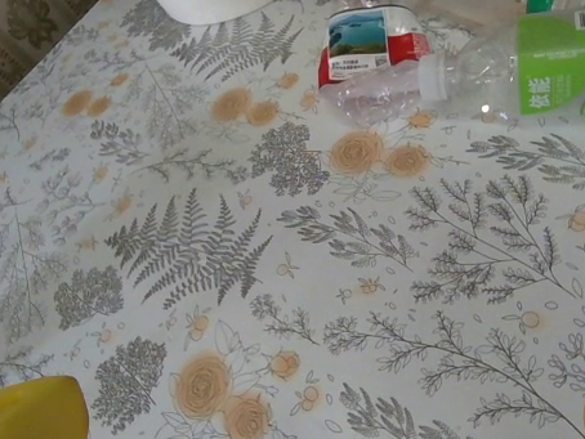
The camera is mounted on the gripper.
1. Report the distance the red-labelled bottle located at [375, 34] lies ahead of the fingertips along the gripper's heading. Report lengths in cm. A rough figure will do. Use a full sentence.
Projected onto the approach axis, the distance from the fingertips to the red-labelled bottle located at [375, 34] comes to 34 cm.
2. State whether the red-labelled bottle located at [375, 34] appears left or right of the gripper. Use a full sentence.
From the hand's current position, the red-labelled bottle located at [375, 34] is to the right.
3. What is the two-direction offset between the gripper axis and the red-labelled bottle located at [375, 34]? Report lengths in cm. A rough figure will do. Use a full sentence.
The alignment correction needed for the red-labelled bottle located at [375, 34] in gripper coordinates is 4 cm to the right and 3 cm up.
